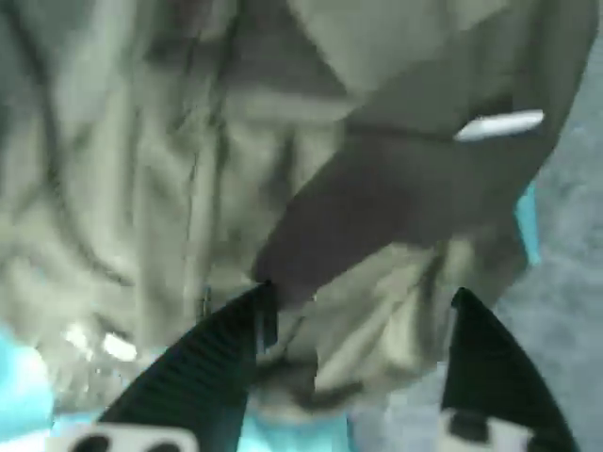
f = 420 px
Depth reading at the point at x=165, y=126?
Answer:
Approx. 13.0 centimetres.
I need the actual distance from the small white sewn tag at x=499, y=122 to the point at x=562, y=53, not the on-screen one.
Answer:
Approx. 2.4 centimetres.
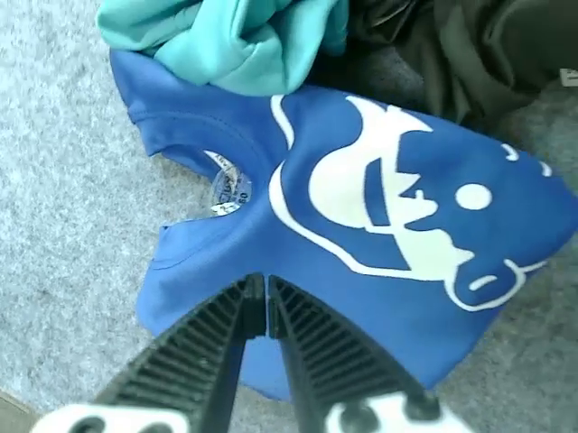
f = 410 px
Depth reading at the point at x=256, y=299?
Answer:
Approx. 12.0 centimetres.
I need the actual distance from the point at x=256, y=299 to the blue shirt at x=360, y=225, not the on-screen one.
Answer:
Approx. 7.0 centimetres.
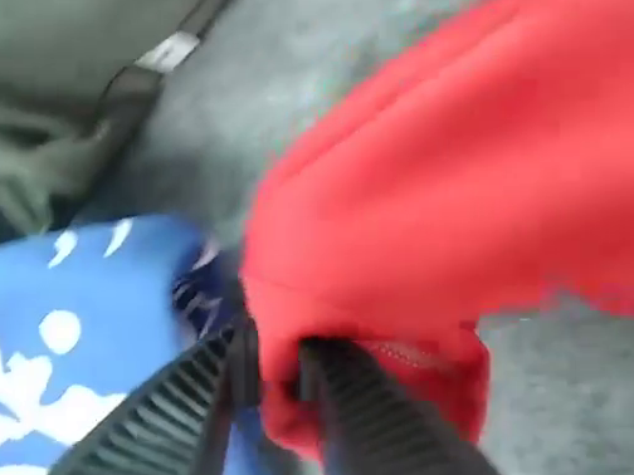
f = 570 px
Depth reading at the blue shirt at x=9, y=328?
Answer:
Approx. 14.0 centimetres.
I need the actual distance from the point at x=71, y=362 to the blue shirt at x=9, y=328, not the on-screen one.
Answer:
Approx. 1.8 centimetres.
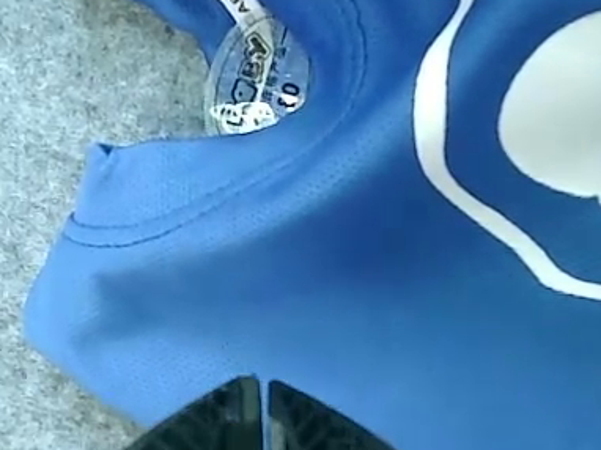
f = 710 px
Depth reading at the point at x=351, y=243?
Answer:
Approx. 14.4 centimetres.
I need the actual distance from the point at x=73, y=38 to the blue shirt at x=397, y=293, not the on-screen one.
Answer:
Approx. 11.1 centimetres.
